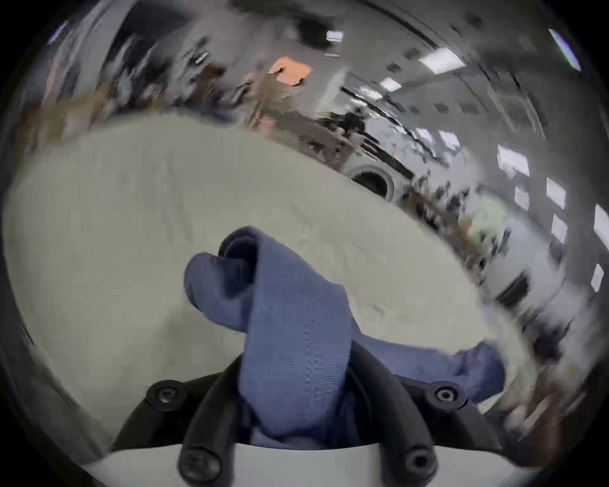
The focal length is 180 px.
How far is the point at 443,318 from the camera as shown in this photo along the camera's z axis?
342 mm

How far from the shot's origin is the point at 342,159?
135.5 centimetres

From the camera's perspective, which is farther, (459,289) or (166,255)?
(459,289)

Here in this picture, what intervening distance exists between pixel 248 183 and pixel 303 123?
1165mm

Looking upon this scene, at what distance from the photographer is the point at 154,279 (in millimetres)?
152

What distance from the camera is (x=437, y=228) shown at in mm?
3618

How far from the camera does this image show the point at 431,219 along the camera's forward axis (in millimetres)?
3678

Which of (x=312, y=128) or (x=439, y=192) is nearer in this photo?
(x=312, y=128)

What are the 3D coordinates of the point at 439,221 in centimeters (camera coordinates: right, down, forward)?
(327.0, -55.3, 358.3)

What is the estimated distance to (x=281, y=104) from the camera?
3.887 ft

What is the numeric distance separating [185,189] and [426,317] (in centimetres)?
55.2

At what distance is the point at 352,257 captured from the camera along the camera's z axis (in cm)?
35.5

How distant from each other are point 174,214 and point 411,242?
73.1 cm

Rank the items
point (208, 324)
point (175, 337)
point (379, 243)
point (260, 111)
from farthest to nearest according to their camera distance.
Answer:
point (260, 111) → point (379, 243) → point (208, 324) → point (175, 337)

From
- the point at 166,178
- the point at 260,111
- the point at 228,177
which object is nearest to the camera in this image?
the point at 166,178

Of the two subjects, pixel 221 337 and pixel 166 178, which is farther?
pixel 166 178

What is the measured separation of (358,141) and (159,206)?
138.5 centimetres

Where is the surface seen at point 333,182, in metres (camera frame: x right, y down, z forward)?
(0.122, -0.263, 0.733)

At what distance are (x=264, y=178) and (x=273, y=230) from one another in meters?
0.207

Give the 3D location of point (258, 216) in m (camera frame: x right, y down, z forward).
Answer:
(-0.082, -0.050, 0.316)

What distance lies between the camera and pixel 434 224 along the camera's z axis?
3.637 metres

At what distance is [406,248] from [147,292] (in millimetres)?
652

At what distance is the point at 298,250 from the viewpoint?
29.7 cm
